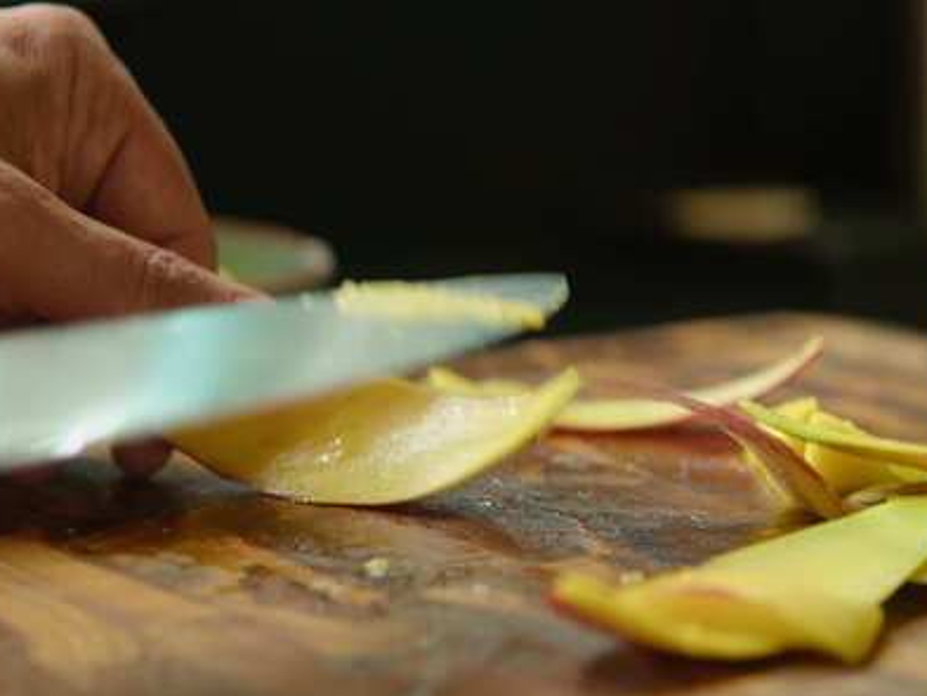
Operator: Tell me whether the point at 682,598 is closer to the camera than the yellow mango flesh located at 376,442.
Robot: yep
Operator: In this image, which is closer: the point at 53,274 or the point at 145,402?
Robot: the point at 145,402
Operator: Let me know the depth of the point at 388,411. No need to be exact.
Robot: 25 inches
Operator: Find the real distance, not the image one, between the point at 682,598 and the yellow mango flesh located at 376,442. No need to be exact.
Robot: 5 inches
